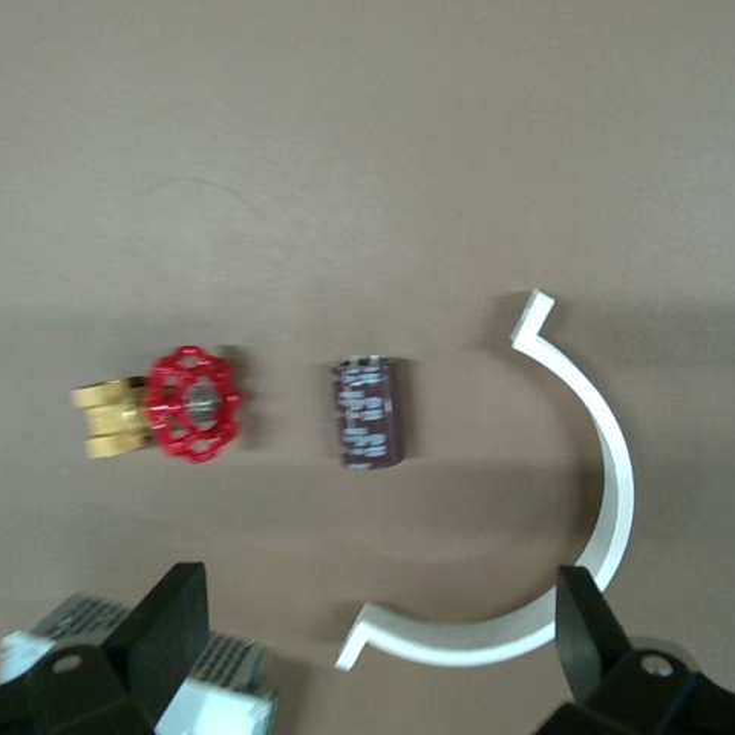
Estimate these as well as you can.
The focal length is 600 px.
Would telling the robot to swing its gripper leftward in the camera frame send it away from it or toward it, with respect to the red valve wheel?
Toward it
If a flashlight at the red valve wheel were aimed straight at the white curved clip, which way across the photo would its beam point, right or left?
Right
Does the white curved clip come before or after the image centre in a right-to-left scan?
Before
